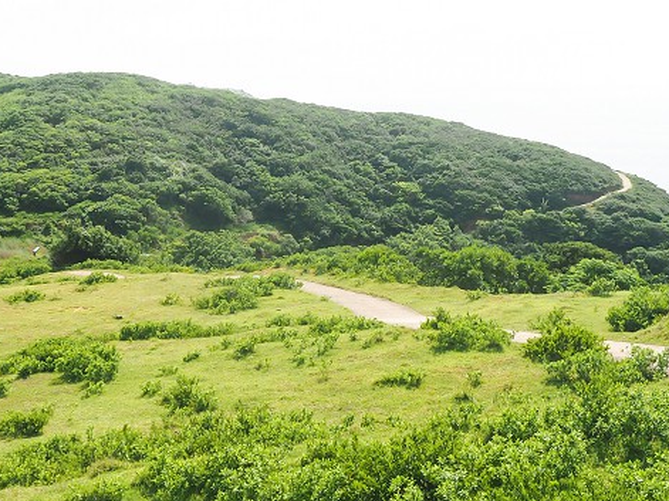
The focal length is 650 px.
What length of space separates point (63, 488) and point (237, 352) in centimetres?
912

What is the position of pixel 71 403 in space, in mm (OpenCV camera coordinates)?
(-6585, 3877, 16575)

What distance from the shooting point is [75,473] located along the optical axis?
460 inches

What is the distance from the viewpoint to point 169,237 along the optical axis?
213ft

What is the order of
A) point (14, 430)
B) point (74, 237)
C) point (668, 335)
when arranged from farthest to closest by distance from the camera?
point (74, 237)
point (668, 335)
point (14, 430)

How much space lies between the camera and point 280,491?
357 inches

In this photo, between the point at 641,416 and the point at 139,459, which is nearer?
the point at 641,416

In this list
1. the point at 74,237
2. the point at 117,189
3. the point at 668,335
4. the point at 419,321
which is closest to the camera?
the point at 668,335

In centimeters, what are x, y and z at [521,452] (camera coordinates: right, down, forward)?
(253, 273, 857)

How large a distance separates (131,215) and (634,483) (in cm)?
6247

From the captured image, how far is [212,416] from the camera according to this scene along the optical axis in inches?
531

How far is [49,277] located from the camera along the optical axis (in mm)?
40693

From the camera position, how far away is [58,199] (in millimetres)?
66794

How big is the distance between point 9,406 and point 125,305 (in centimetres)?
1442

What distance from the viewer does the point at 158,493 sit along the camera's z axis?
999 centimetres

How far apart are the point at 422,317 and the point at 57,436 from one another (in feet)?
54.7

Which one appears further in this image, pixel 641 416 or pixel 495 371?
pixel 495 371

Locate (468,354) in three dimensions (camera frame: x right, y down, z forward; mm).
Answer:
(3501, 2724, 16806)

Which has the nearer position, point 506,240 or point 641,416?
point 641,416

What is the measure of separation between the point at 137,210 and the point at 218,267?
46.4 ft

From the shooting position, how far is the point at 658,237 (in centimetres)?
7519

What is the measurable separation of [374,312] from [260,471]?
1877cm

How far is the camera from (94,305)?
103ft
